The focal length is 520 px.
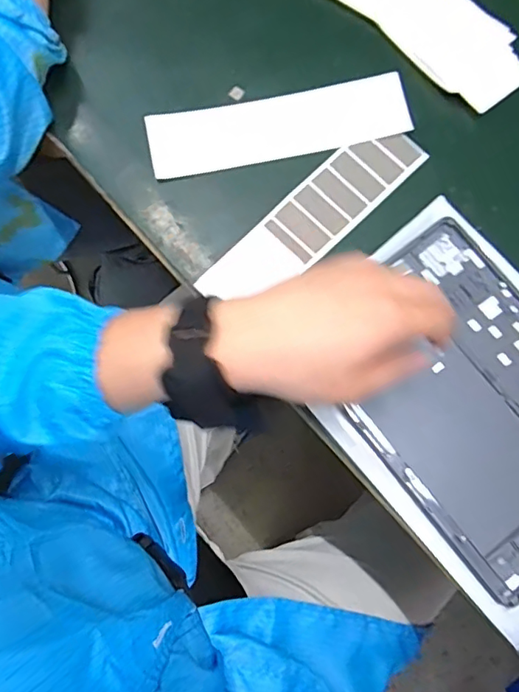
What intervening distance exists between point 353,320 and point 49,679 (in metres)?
0.217

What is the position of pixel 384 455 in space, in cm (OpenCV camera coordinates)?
(9.5, 8.5, 39.2)

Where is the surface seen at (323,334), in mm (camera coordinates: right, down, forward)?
(33, -4, 271)

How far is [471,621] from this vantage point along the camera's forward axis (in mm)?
1088

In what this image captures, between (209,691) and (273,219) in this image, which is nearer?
(209,691)

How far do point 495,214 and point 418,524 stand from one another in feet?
0.849

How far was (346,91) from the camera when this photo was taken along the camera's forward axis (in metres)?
0.469

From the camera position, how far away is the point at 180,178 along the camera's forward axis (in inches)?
17.74

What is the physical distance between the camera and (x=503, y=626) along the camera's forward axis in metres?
0.367

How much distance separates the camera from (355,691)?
492 mm

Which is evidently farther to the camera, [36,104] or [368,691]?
[368,691]

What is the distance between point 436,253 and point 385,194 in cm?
6.8

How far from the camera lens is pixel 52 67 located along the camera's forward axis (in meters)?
0.461

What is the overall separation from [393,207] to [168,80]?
8.71 inches

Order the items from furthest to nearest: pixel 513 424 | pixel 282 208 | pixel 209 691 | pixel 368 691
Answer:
1. pixel 368 691
2. pixel 282 208
3. pixel 513 424
4. pixel 209 691

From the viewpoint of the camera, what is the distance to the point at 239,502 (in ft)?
3.593

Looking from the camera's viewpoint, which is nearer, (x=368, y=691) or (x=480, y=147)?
(x=480, y=147)

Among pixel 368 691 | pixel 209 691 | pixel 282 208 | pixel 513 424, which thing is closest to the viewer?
pixel 209 691

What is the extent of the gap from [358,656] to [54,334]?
43.6cm

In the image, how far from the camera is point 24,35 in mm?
429

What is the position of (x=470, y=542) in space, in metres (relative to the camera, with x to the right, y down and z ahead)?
(0.156, 0.147, 0.377)

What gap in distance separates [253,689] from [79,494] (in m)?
0.232

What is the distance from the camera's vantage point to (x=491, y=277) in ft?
1.401
